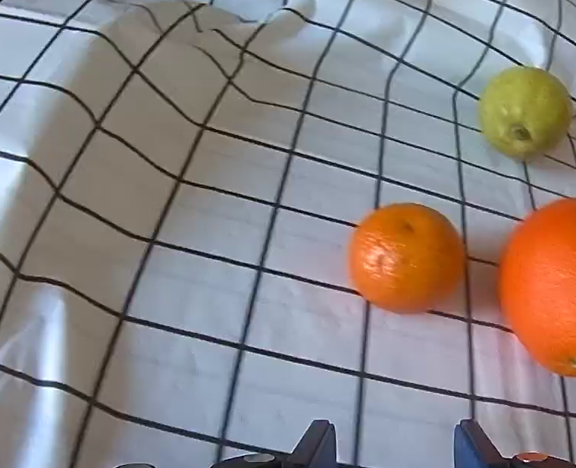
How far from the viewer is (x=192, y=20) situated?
317mm

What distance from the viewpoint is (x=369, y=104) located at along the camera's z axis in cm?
34.1

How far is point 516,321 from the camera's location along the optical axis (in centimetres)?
21.5

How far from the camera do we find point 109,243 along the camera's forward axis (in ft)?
0.747

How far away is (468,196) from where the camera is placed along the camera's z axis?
0.302 m

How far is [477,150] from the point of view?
1.099 ft

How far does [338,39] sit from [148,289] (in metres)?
0.210

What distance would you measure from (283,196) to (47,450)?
158 mm

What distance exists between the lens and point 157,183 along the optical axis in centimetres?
25.6

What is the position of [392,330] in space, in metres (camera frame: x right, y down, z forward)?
(0.044, 0.040, 0.231)

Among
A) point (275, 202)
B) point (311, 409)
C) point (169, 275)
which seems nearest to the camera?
point (311, 409)

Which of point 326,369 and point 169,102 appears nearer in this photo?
point 326,369

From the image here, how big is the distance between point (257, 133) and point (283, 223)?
64mm

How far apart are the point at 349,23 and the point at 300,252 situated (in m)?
0.177

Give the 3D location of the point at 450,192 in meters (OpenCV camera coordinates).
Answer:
(0.088, -0.024, 0.301)

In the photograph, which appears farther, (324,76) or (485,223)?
(324,76)

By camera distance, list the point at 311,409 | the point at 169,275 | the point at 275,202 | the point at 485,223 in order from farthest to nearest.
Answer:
the point at 485,223 > the point at 275,202 > the point at 169,275 > the point at 311,409

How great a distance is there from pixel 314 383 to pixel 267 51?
0.709 feet

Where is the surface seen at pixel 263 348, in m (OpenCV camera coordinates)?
(-0.010, 0.043, 0.214)

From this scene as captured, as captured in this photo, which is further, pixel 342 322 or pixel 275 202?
pixel 275 202

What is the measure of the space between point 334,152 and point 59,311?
0.549 ft

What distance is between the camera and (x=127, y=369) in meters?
0.196

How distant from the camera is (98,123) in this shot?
0.244m
